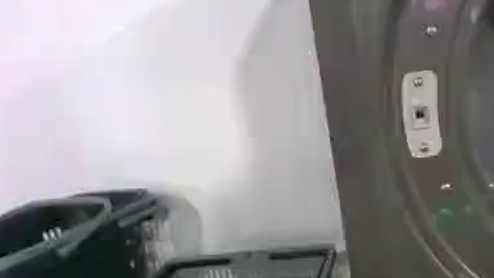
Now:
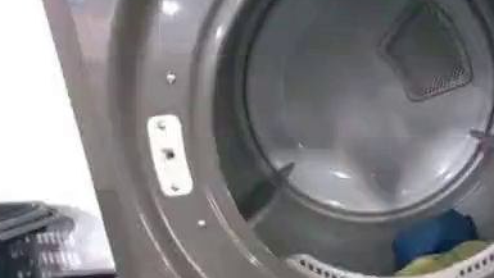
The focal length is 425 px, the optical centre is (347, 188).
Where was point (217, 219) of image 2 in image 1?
moved
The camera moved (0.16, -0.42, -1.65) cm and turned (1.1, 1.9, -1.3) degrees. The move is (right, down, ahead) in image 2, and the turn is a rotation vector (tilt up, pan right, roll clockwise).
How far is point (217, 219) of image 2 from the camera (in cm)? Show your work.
Same point in image 1: it moved, so can't triangulate
Estimated depth ≈ 20.3 cm
